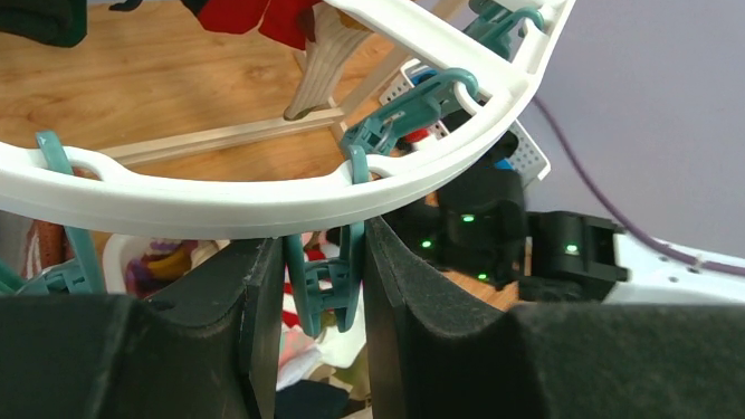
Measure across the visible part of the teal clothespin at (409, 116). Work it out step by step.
Actual size ≈ 1.2 cm
Endpoints: (397, 96), (418, 129)
Size in pixels = sqrt((418 - 397)^2 + (129 - 96)^2) = 39 px
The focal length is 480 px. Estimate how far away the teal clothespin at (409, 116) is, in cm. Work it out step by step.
Distance = focal length * actual size / size in pixels = 480 * 1.2 / 39 = 14.8 cm
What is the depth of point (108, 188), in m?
0.092
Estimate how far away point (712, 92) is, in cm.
69.1
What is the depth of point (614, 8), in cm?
75.7
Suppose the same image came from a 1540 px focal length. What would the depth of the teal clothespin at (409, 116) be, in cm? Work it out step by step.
Distance = focal length * actual size / size in pixels = 1540 * 1.2 / 39 = 47.4 cm
